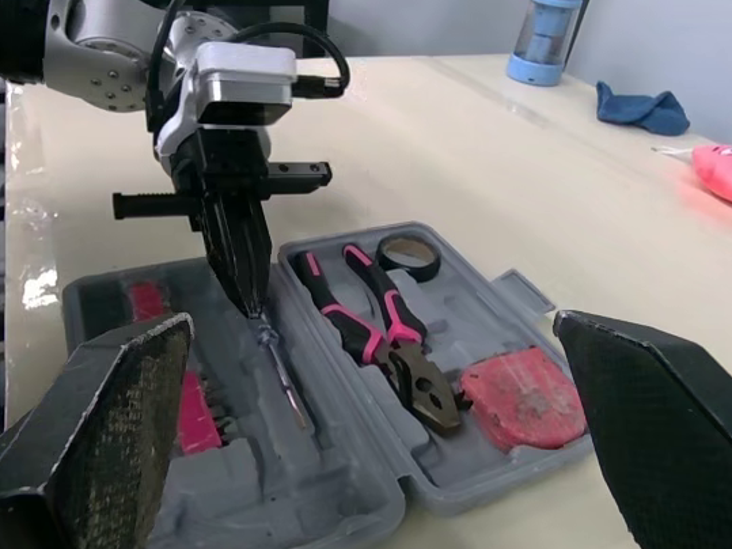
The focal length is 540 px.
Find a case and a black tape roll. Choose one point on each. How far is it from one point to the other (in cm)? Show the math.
Case: pixel (276, 507), depth ≈ 22.3 cm
Black tape roll: pixel (409, 253), depth ≈ 36.1 cm
Gap across the image ≈ 14.0 cm
Depth gap = 36.1 − 22.3 = 13.8 cm
Straight-line distance = √(gap across the image² + depth gap²) = √(14.0² + 13.8²) = 19.7 cm
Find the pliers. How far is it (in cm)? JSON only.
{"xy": [421, 386], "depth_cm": 27.4}
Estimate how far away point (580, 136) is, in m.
0.643
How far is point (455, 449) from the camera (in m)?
0.250
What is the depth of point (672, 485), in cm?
6.8
